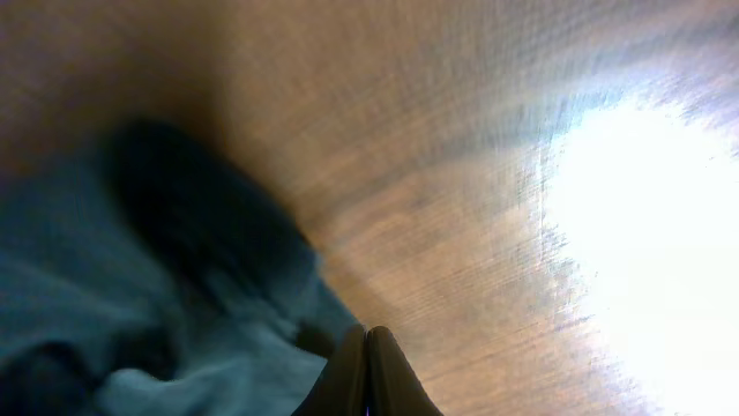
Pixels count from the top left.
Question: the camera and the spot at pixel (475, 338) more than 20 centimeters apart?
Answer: no

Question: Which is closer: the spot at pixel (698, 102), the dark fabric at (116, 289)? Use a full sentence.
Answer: Depth-wise, of the spot at pixel (698, 102) and the dark fabric at (116, 289), the nearer is the spot at pixel (698, 102).

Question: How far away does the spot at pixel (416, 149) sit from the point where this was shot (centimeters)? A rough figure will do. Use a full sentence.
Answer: The spot at pixel (416, 149) is at a depth of 10 centimeters.

